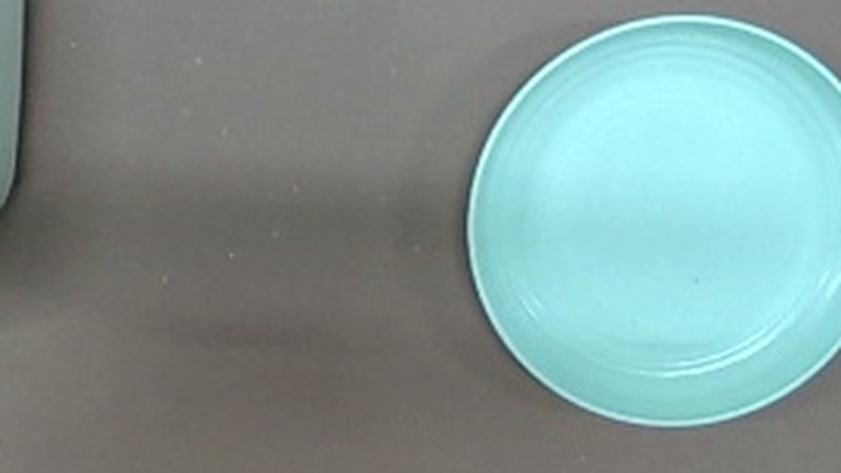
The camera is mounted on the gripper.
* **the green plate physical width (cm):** 19.9
